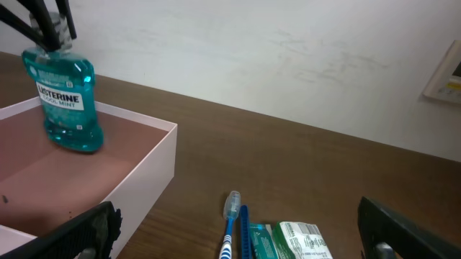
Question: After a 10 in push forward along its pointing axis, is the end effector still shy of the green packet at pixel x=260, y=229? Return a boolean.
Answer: False

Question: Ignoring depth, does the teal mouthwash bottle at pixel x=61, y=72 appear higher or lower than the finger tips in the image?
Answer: Higher

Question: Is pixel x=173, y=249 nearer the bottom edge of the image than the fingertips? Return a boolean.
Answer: True

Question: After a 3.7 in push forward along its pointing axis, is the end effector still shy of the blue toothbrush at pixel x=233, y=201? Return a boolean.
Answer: True

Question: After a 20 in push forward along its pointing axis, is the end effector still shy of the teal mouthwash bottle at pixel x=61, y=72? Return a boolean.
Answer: False

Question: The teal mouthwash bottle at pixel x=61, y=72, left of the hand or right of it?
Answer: left

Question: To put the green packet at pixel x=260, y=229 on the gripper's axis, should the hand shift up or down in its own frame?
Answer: down

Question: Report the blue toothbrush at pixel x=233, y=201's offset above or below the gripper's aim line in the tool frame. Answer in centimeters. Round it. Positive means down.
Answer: 15

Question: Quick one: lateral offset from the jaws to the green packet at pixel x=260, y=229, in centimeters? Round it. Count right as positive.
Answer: 4

